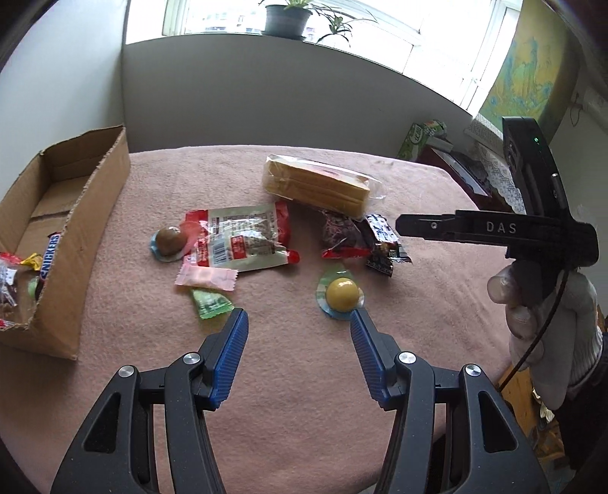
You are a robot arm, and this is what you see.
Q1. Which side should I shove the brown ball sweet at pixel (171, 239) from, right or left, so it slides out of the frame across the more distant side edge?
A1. left

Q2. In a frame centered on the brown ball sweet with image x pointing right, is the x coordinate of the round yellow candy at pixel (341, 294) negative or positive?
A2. positive

